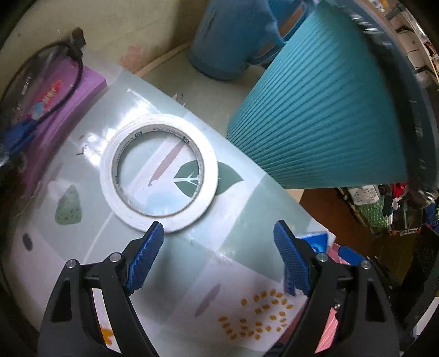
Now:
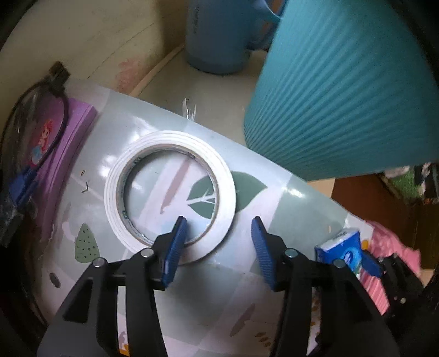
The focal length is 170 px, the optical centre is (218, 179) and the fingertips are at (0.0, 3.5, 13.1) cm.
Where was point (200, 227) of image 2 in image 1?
[181, 203]
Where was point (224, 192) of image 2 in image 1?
[208, 175]
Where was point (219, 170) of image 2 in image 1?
[207, 157]
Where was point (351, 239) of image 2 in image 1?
[317, 237]
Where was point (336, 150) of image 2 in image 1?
[306, 160]
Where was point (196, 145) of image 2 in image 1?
[192, 132]
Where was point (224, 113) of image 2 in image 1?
[212, 113]
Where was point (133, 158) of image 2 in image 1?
[135, 132]
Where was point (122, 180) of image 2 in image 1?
[120, 149]
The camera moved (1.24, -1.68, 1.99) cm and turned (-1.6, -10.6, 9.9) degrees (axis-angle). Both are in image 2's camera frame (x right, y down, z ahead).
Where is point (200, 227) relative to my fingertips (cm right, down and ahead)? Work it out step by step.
Match in image 1: (181, 203)
Lens distortion: small
Corrected for the turn = (181, 203) rotated by (1.6, 10.6, -9.9) degrees = (217, 201)
Shift in y = 201 - 227 = -26 px
Pixels from centre = 201 - 179 = 22 px
Depth = (focal length * move down - pixels from centre * move ahead) / shift = (170 * (-1.68) - 22 * 1.99) / (-26) = (-285.6 - 43.78) / (-26) = -329.38 / (-26) = 12.7 cm
Right of the camera ~ -1.4 cm
Down from the camera ~ 3.8 cm
Offset = (right, down, depth) - fingertips = (-1.4, 3.8, 12.7) - (0.0, 3.5, 13.1) = (-1.4, 0.3, -0.4) cm
Between the fingers? yes
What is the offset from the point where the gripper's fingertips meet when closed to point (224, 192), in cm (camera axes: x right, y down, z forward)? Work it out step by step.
Match in image 1: (208, 175)
Lens distortion: small
Corrected for the turn = (208, 175) rotated by (1.6, 10.6, -9.9) degrees = (238, 169)
Shift in y = 169 - 192 = -23 px
Pixels from centre = 169 - 179 = -10 px
Depth = (focal length * move down - pixels from centre * move ahead) / shift = (170 * (-1.68) - (-10) * 1.99) / (-23) = (-285.6 - (-19.9)) / (-23) = -265.7 / (-23) = 11.6 cm
Right of the camera = (x - centre x) * depth / focal length = (224 - 218) * 11.6 / 170 = 0.4 cm
Down from the camera = (y - centre y) * depth / focal length = (192 - 179) * 11.6 / 170 = 0.9 cm
Offset = (right, down, depth) - fingertips = (0.4, 0.9, 11.6) - (0.0, 3.5, 13.1) = (0.4, -2.6, -1.5) cm
Between the fingers? no
